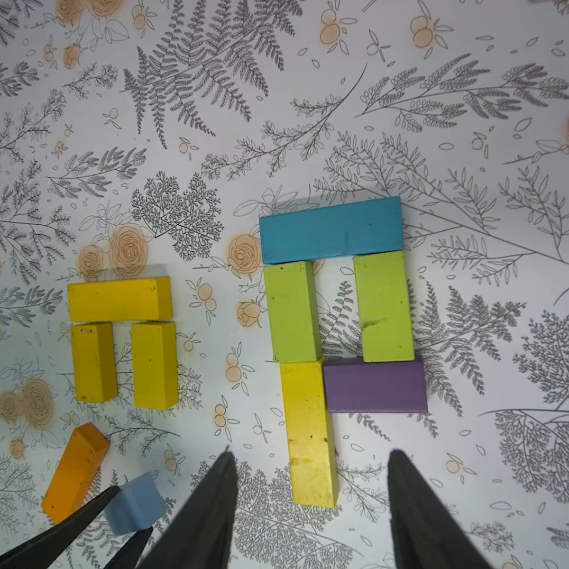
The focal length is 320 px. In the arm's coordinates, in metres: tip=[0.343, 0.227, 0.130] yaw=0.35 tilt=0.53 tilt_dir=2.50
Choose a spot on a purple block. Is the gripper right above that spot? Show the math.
Purple block: at (374, 385)
Where the gripper would land: (361, 372)
Error right in the picture ≈ 0.008 m
Error up in the picture ≈ -0.006 m
Picture right, in the arm's axes = (cos(yaw), sin(yaw)) = (cos(0.35), sin(0.35)) = (0.939, 0.343)
Picture up, in the arm's axes = (-sin(yaw), cos(yaw)) = (-0.343, 0.939)
Move = error right * picture right + error up * picture up = 0.008 * (0.939, 0.343) + (-0.006) * (-0.343, 0.939) = (0.010, -0.003) m
Goal = tip + move = (0.343, 0.227) + (0.010, -0.003) = (0.353, 0.224) m
Distance to move = sqrt(0.010^2 + (-0.003)^2) = 0.010 m
Lined up (within 0.02 m)? 0.010 < 0.02, so yes
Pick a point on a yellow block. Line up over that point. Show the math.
Yellow block: at (311, 433)
Where the gripper would land: (361, 372)
Error right in the picture ≈ -0.031 m
Error up in the picture ≈ -0.040 m
Picture right, in the arm's axes = (cos(yaw), sin(yaw)) = (cos(0.35), sin(0.35)) = (0.939, 0.343)
Picture up, in the arm's axes = (-sin(yaw), cos(yaw)) = (-0.343, 0.939)
Move = error right * picture right + error up * picture up = -0.031 * (0.939, 0.343) + (-0.040) * (-0.343, 0.939) = (-0.015, -0.048) m
Goal = tip + move = (0.343, 0.227) + (-0.015, -0.048) = (0.328, 0.179) m
Distance to move = sqrt((-0.015)^2 + (-0.048)^2) = 0.050 m
Lined up before moving (within 0.02 m)? 0.050 >= 0.02, so no
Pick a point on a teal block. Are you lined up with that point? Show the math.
Teal block: at (330, 230)
Where the gripper would land: (361, 372)
Error right in the picture ≈ -0.020 m
Error up in the picture ≈ 0.081 m
Picture right, in the arm's axes = (cos(yaw), sin(yaw)) = (cos(0.35), sin(0.35)) = (0.939, 0.343)
Picture up, in the arm's axes = (-sin(yaw), cos(yaw)) = (-0.343, 0.939)
Move = error right * picture right + error up * picture up = -0.020 * (0.939, 0.343) + 0.081 * (-0.343, 0.939) = (-0.047, 0.069) m
Goal = tip + move = (0.343, 0.227) + (-0.047, 0.069) = (0.296, 0.296) m
Distance to move = sqrt((-0.047)^2 + 0.069^2) = 0.083 m
Lined up (within 0.02 m)? 0.083 >= 0.02, so no
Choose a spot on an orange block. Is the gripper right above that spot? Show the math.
Orange block: at (76, 471)
Where the gripper would land: (361, 372)
Error right in the picture ≈ -0.240 m
Error up in the picture ≈ -0.100 m
Picture right, in the arm's axes = (cos(yaw), sin(yaw)) = (cos(0.35), sin(0.35)) = (0.939, 0.343)
Picture up, in the arm's axes = (-sin(yaw), cos(yaw)) = (-0.343, 0.939)
Move = error right * picture right + error up * picture up = -0.240 * (0.939, 0.343) + (-0.100) * (-0.343, 0.939) = (-0.191, -0.176) m
Goal = tip + move = (0.343, 0.227) + (-0.191, -0.176) = (0.152, 0.051) m
Distance to move = sqrt((-0.191)^2 + (-0.176)^2) = 0.260 m
Lined up (within 0.02 m)? 0.260 >= 0.02, so no
